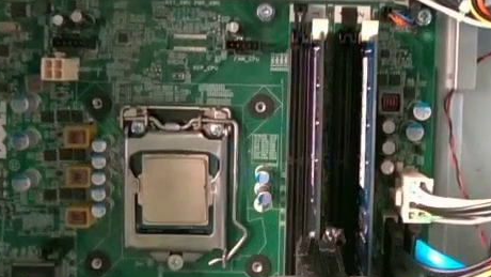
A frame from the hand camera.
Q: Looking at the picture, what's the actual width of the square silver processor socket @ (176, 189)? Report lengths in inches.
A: approx. 1.3 inches
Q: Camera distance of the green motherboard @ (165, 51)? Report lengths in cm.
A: approx. 19.4 centimetres
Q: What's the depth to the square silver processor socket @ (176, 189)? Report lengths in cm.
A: approx. 19.0 centimetres
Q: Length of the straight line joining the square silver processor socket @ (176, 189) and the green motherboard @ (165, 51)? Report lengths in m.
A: approx. 0.063 metres
